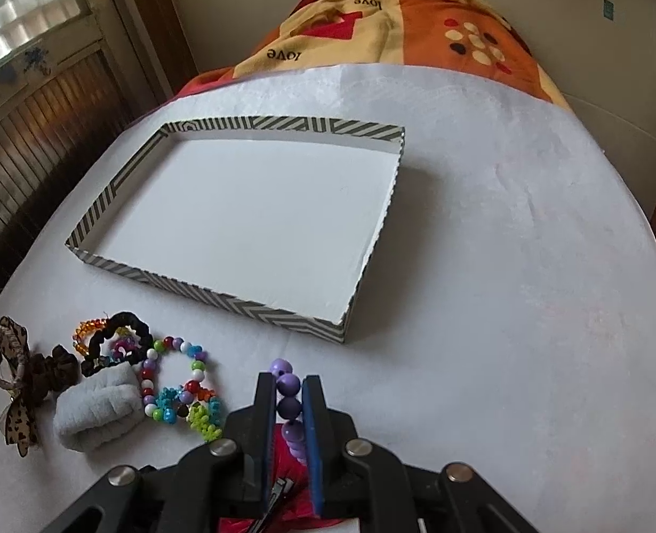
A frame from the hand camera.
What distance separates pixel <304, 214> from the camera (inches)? 12.1 in
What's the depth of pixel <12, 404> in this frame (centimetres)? 17.2 cm
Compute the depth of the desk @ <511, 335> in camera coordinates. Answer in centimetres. 21.7 cm
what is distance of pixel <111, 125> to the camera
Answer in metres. 0.568 m
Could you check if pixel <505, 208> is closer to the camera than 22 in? Yes
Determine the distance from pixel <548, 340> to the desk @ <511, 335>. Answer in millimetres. 35 mm
